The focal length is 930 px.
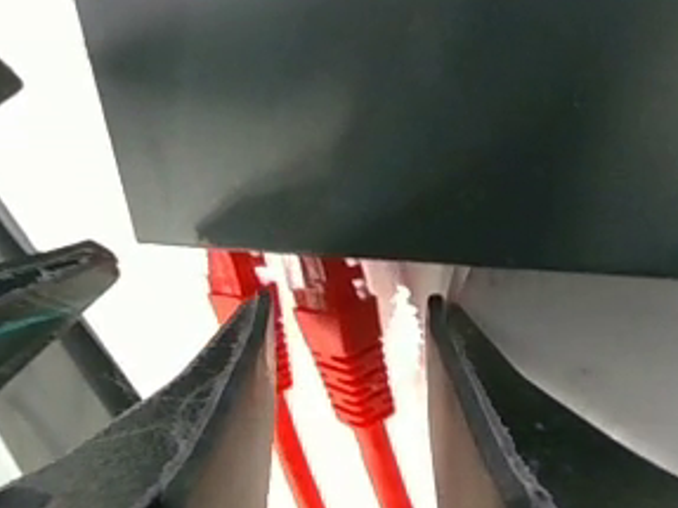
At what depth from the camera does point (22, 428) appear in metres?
0.39

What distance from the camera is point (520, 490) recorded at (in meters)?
0.08

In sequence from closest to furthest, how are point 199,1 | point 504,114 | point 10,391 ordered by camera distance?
1. point 504,114
2. point 199,1
3. point 10,391

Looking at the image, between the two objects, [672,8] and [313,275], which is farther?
[313,275]

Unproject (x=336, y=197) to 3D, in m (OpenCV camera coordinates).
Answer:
(0.000, -0.008, 0.124)

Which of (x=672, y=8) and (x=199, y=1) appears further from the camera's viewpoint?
(x=199, y=1)

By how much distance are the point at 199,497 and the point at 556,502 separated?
28mm

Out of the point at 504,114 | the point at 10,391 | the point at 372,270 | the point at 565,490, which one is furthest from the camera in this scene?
the point at 10,391

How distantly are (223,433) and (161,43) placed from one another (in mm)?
75

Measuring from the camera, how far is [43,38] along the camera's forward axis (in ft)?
0.84

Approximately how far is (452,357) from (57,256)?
71mm

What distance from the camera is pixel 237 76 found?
133 mm

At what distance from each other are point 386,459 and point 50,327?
6.3 centimetres

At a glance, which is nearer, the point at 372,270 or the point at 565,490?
the point at 565,490

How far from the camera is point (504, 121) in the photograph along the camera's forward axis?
0.319 feet

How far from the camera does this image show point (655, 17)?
3.13 inches

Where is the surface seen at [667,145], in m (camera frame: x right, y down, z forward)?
(0.030, -0.010, 0.083)

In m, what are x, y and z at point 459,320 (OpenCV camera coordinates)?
(0.017, 0.009, 0.131)

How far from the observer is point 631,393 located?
12.7 cm

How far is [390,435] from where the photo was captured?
178mm

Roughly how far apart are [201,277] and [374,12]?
4.94 inches

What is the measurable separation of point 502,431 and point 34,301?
0.09 meters

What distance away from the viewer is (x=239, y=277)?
171 millimetres
